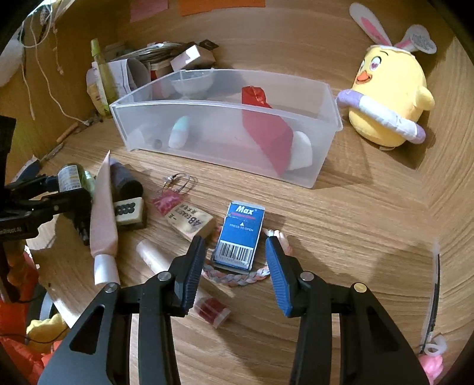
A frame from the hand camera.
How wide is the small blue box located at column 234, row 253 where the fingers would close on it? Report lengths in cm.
2.6
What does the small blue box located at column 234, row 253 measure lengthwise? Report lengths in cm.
5.1
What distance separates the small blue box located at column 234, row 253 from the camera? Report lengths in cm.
12.0
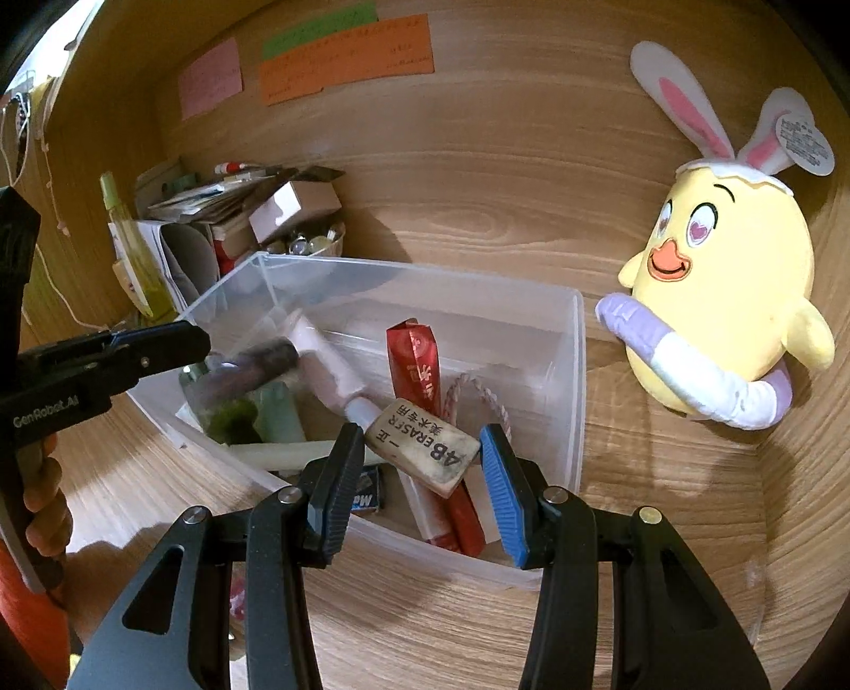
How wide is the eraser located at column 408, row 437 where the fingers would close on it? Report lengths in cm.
2.4
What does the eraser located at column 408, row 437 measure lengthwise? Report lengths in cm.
3.8
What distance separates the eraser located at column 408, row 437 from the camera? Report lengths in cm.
11.9
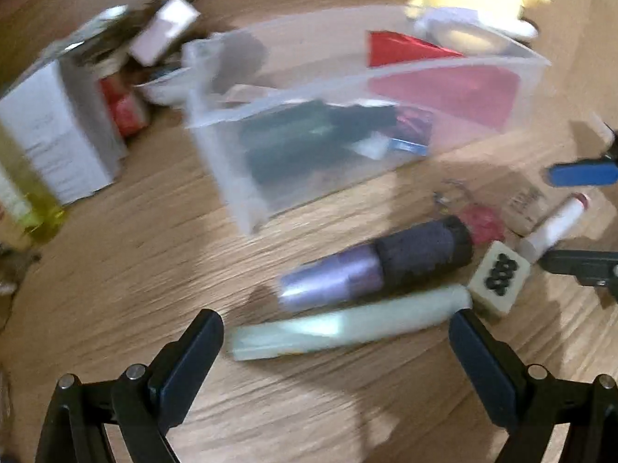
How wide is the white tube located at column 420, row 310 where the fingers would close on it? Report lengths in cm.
1.6
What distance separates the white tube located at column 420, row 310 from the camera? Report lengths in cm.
11.5
